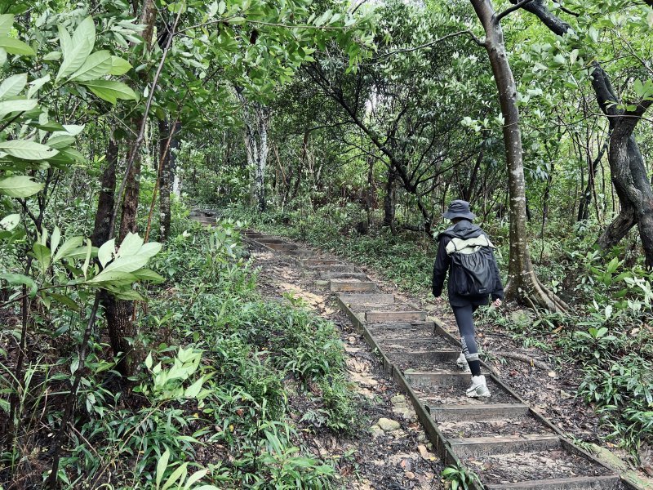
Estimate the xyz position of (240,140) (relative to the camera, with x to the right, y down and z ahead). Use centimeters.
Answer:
(-495, -599, 2256)

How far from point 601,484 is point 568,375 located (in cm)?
190

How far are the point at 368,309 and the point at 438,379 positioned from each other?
2202 millimetres

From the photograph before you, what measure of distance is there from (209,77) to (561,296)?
22.3 feet

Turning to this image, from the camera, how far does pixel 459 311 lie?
466 cm

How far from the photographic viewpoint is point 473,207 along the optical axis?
10.4 metres

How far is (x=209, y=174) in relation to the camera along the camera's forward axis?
23406 millimetres

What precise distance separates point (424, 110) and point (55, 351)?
897 centimetres

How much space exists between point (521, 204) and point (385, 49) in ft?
17.6

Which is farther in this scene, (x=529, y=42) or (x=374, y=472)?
(x=529, y=42)

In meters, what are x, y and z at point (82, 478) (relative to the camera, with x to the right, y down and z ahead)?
(-1.42, 1.35, 2.28)

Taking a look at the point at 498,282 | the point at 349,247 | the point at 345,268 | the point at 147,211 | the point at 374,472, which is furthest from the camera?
the point at 349,247

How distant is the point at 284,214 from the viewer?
16.0 meters

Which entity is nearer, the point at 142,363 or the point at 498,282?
the point at 142,363

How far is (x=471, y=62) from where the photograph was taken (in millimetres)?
7922

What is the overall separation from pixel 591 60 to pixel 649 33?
1695mm

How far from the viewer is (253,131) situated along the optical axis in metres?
17.5

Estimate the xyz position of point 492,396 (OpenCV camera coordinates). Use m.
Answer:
(1.91, 1.74, 4.52)

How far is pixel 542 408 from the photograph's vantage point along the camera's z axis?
14.5 feet

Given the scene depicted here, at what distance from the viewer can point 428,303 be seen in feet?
25.0

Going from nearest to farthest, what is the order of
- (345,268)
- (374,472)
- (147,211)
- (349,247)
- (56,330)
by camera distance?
(56,330)
(374,472)
(147,211)
(345,268)
(349,247)

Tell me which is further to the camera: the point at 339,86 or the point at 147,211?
the point at 339,86

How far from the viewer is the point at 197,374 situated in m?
3.29
